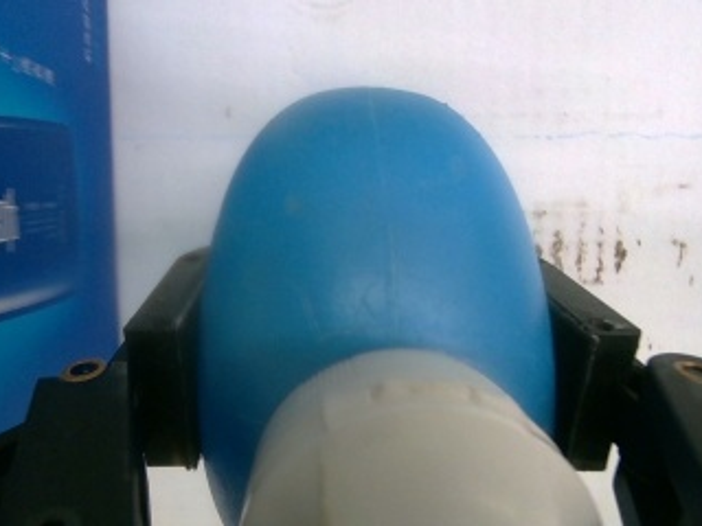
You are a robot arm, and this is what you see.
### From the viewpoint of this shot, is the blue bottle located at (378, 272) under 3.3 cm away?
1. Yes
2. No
2. No

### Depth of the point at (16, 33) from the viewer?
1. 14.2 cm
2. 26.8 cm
1. 14.2 cm

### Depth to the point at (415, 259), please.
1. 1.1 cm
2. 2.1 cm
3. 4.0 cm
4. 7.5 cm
4. 7.5 cm

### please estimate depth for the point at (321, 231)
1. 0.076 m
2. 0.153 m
1. 0.076 m

